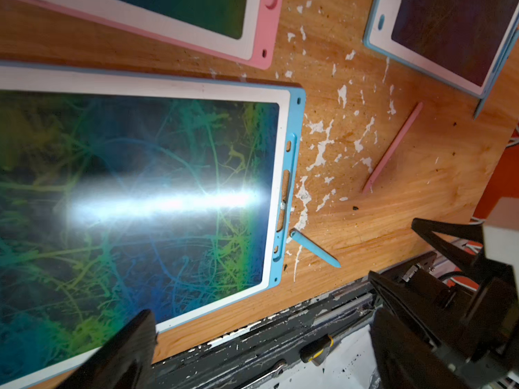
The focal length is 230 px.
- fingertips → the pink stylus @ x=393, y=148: 256 mm
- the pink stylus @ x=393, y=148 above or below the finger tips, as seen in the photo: above
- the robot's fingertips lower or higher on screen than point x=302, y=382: higher
